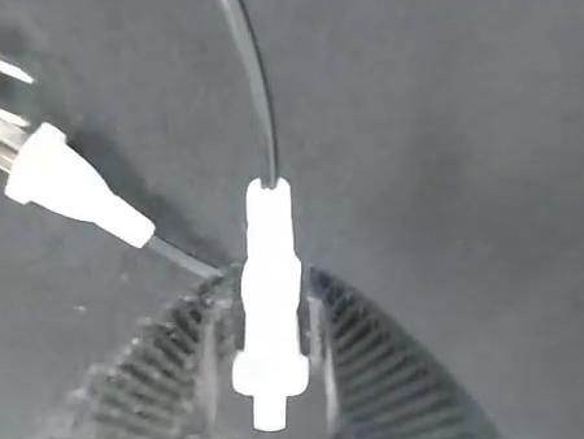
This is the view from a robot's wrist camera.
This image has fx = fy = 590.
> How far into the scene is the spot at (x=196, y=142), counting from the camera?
0.179 m
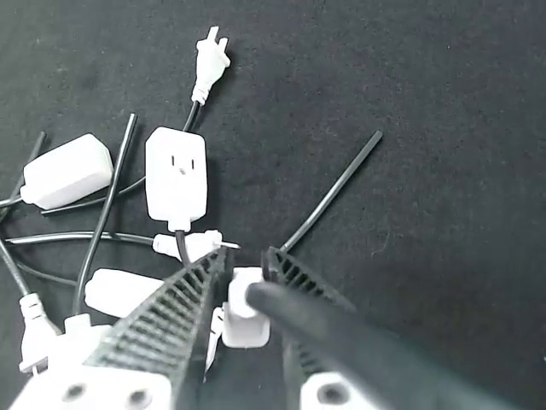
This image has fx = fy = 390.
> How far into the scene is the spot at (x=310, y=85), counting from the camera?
0.238 m
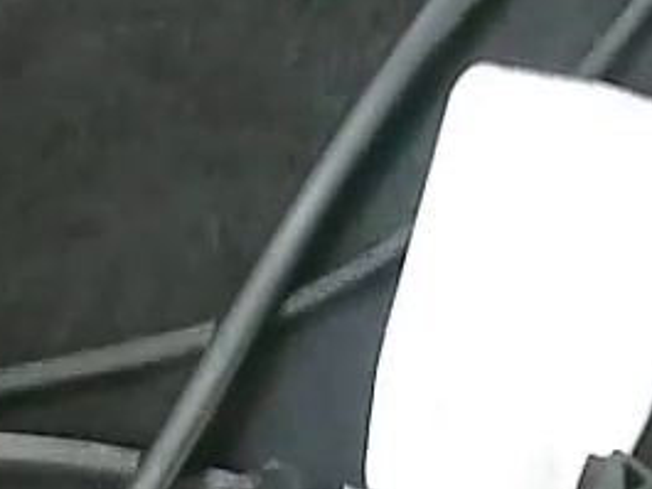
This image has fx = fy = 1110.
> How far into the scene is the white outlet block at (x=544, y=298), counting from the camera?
0.127 m
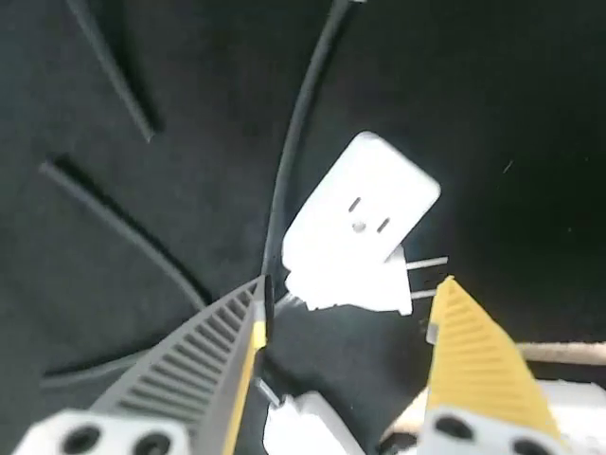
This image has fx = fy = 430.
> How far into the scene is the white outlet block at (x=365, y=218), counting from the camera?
0.145 m
